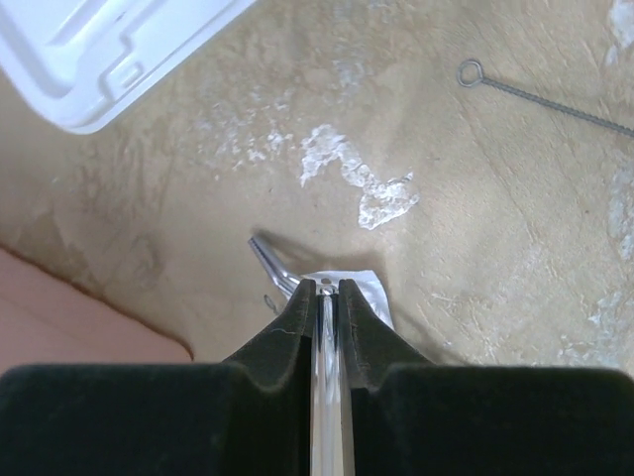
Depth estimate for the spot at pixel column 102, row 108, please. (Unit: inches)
8.7 in
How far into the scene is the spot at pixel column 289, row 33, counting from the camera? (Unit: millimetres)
186 mm
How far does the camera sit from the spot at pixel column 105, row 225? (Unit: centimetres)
27.8 cm
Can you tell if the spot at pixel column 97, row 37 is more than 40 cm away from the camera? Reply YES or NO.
NO
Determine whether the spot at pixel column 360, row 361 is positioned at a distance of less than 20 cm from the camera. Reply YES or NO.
YES
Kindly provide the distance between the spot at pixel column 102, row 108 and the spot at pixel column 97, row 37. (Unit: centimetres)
3.4 cm
